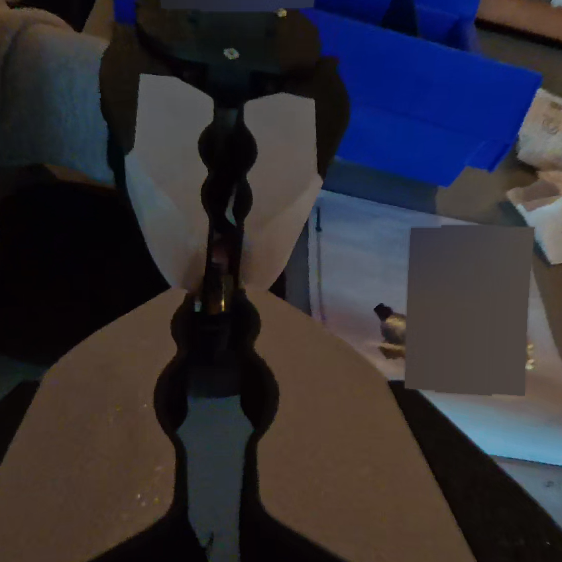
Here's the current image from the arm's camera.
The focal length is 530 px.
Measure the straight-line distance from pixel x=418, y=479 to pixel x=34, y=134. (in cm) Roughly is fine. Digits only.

28

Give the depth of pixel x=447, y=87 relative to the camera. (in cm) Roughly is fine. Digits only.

38

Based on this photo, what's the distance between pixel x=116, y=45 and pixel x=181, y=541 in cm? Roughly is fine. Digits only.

21

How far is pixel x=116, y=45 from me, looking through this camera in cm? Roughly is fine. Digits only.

20

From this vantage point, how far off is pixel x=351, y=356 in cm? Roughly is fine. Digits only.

10

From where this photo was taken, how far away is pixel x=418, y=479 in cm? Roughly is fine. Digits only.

8

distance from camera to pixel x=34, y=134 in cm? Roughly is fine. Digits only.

28

